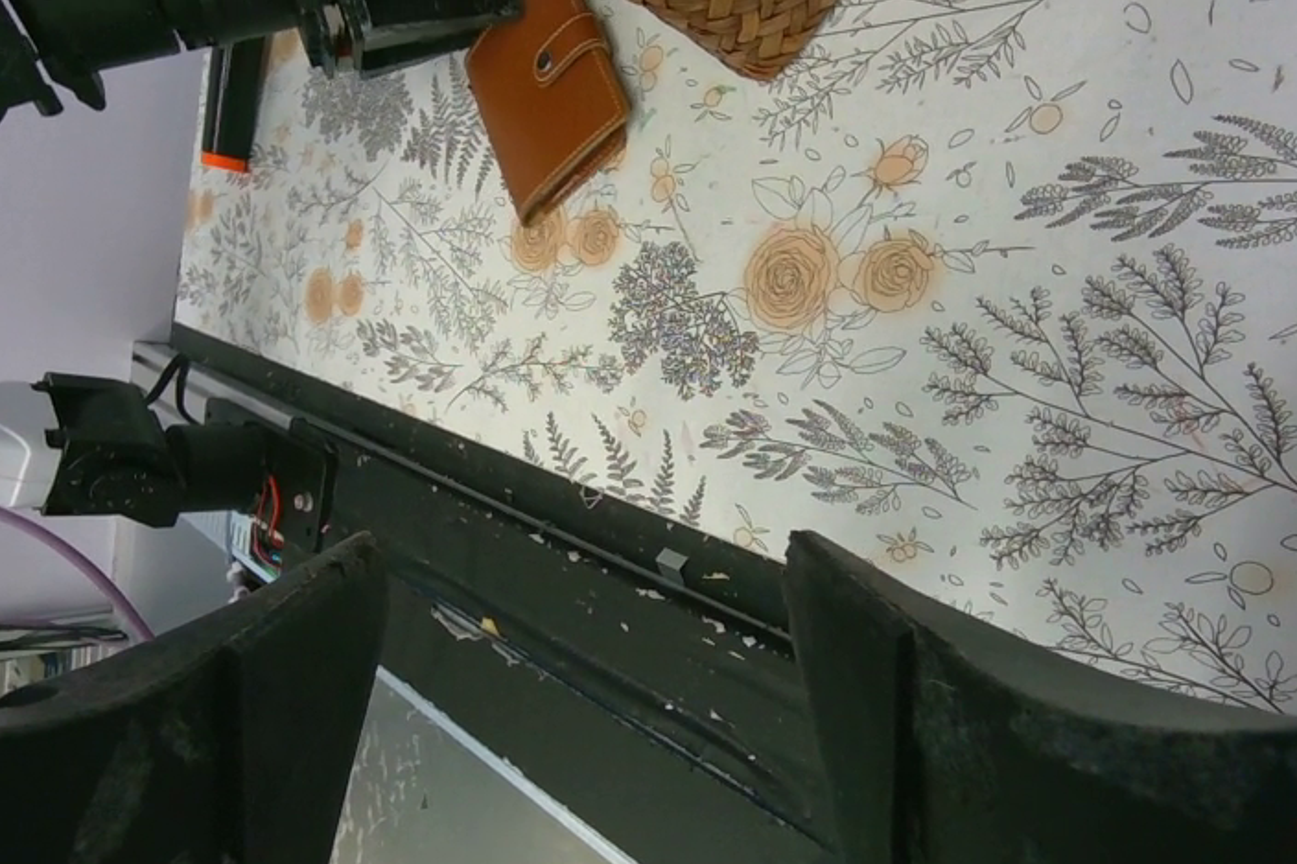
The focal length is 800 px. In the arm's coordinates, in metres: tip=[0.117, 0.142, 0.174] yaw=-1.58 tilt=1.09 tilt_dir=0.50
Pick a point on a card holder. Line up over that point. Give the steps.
Card holder: pixel (548, 85)
Going straight down, the gripper lands at: (928, 500)
Gap right in the picture: about -0.169 m
Gap up in the picture: about 0.190 m
Picture right, in the arm's axes = (cos(yaw), sin(yaw)) = (cos(-1.58), sin(-1.58)) = (-0.009, -1.000)
Picture up, in the arm's axes = (-sin(yaw), cos(yaw)) = (1.000, -0.009)
Move = gap right * picture right + gap up * picture up = -0.169 * (-0.009, -1.000) + 0.190 * (1.000, -0.009) = (0.192, 0.167) m
New position = tip + move = (0.117, 0.142) + (0.192, 0.167) = (0.309, 0.309) m
Distance to move = sqrt(0.192^2 + 0.167^2) = 0.254 m
Lined up before moving (within 0.02 m)? 0.254 >= 0.02, so no
